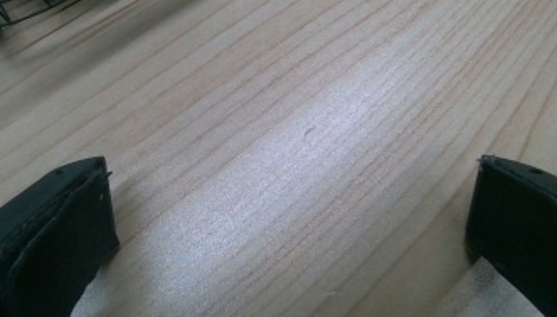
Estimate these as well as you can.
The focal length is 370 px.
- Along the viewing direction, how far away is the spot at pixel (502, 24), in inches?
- 5.0 in
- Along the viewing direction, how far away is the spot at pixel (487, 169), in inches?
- 3.2 in
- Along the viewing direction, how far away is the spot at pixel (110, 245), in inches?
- 3.5 in
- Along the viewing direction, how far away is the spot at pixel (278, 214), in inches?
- 3.9 in
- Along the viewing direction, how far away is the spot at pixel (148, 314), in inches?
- 3.5 in
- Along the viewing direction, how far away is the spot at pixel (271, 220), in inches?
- 3.9 in
